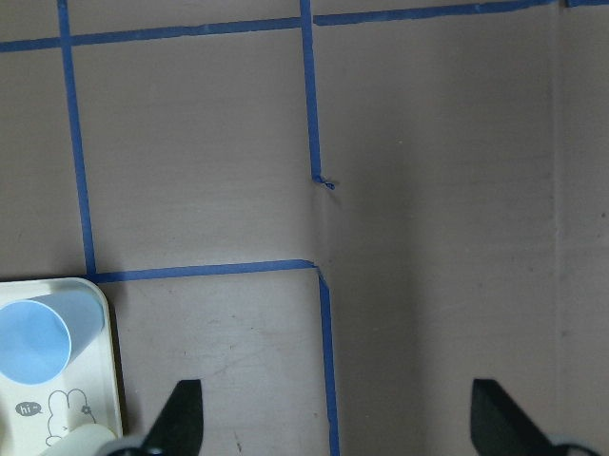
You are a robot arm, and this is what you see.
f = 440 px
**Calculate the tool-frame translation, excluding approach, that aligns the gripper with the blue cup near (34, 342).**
Left by 284 millimetres, down by 85 millimetres

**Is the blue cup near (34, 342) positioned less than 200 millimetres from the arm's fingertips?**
No

